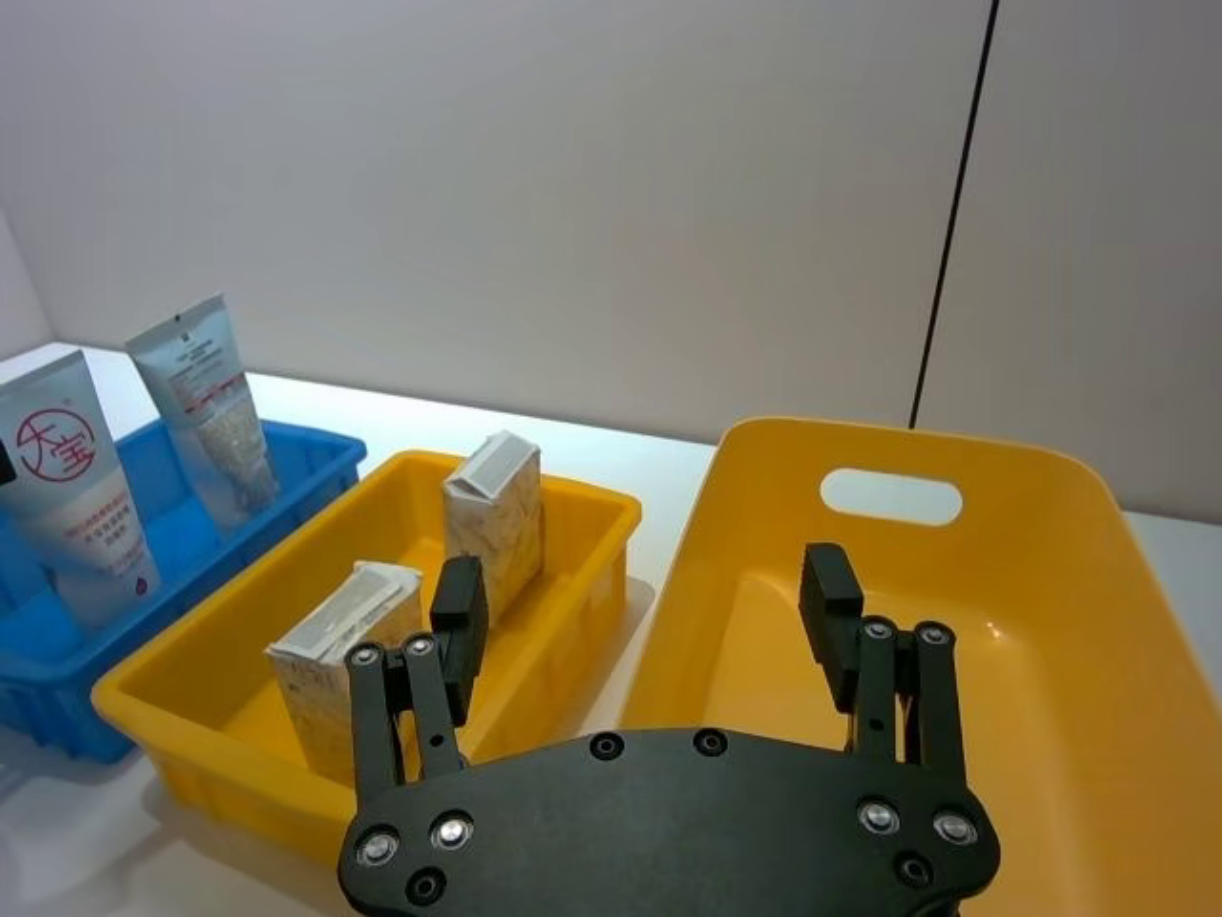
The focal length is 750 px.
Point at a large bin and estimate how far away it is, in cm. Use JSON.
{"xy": [995, 614], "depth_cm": 45.4}
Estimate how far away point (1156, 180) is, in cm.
45.7
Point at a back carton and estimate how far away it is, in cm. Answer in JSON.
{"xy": [491, 512], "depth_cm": 40.5}
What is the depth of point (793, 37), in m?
0.489
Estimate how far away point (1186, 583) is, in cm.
50.4
